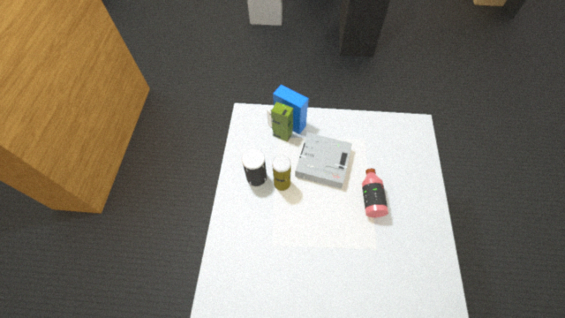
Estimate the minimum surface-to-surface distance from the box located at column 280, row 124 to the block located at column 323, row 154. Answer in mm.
51 mm
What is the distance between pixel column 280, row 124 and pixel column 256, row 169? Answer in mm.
187 mm
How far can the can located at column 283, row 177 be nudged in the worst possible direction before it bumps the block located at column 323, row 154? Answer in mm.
19 mm
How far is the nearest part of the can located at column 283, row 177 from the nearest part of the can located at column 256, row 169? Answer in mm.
24 mm
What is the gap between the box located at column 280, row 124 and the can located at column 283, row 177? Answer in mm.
126 mm
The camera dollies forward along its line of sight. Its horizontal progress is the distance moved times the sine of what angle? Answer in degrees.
30 deg
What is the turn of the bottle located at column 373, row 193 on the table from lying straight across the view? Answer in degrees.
90 deg
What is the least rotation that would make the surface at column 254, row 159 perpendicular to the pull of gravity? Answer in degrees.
0 deg
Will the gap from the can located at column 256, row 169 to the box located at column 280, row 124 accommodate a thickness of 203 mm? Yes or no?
no
